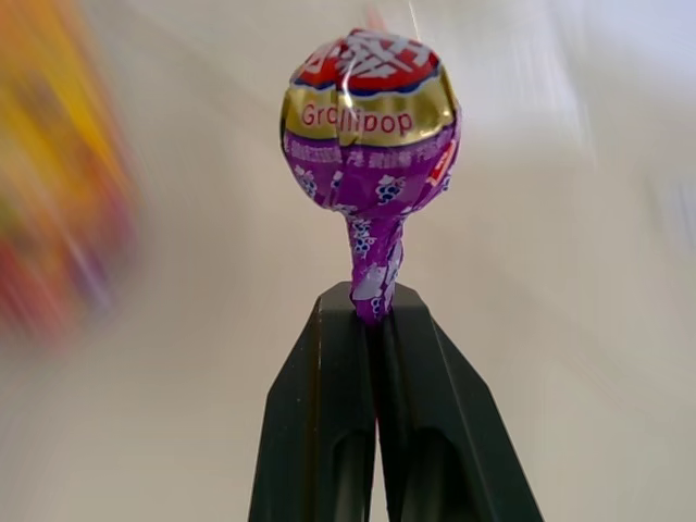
Question: For this image, determine the depth of pixel (424, 104).
[A] 17.2 cm
[B] 10.5 cm
[C] 28.1 cm
[D] 6.4 cm
Answer: D

Question: For this image, determine the depth of the purple lollipop at (370, 129).
[A] 19.3 cm
[B] 3.6 cm
[C] 6.3 cm
[D] 11.0 cm
Answer: C

Question: For this image, determine the depth of pixel (328, 334).
[A] 14.8 cm
[B] 7.2 cm
[C] 30.4 cm
Answer: B

Question: For this image, determine the depth of pixel (344, 319).
[A] 10.8 cm
[B] 7.6 cm
Answer: B

Question: For this image, determine the depth of pixel (401, 210).
[A] 6.7 cm
[B] 4.7 cm
Answer: A

Question: For this image, determine the depth of pixel (370, 313).
[A] 10.9 cm
[B] 15.8 cm
[C] 7.5 cm
Answer: C

Question: What's the depth to pixel (284, 401)?
[A] 9.2 cm
[B] 6.3 cm
Answer: B

